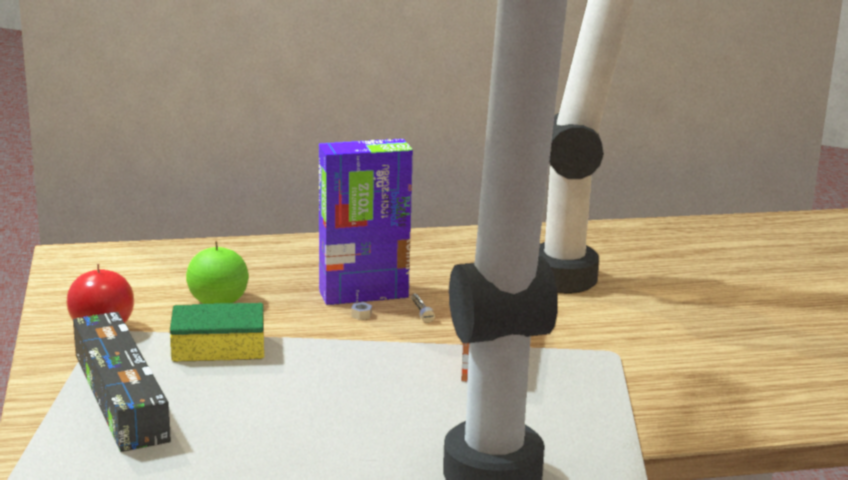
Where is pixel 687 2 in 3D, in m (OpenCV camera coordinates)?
(0.344, -0.310, 1.729)

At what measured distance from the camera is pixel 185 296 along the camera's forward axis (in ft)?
4.593

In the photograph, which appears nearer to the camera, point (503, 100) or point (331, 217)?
point (503, 100)

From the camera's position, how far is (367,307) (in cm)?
136.7

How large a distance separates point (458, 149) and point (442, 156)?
0.075ft

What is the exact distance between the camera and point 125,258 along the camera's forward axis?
148.9cm

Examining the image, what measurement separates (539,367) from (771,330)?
10.49 inches

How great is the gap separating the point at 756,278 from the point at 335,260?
47.9cm

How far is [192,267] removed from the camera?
4.450ft

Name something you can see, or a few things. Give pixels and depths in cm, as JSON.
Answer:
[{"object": "box", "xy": [364, 220], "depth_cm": 136.4}, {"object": "bolt", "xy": [424, 310], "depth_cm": 135.1}]

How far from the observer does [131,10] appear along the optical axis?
1597 millimetres

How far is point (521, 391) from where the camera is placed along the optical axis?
3.408ft

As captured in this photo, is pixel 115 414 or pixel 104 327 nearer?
pixel 115 414

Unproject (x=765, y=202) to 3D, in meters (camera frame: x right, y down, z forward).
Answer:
(0.480, -0.053, 1.864)

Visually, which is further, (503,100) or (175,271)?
(175,271)

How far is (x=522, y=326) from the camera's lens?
1.006 m

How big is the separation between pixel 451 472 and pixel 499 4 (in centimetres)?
37.9

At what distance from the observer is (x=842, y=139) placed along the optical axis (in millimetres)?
4237
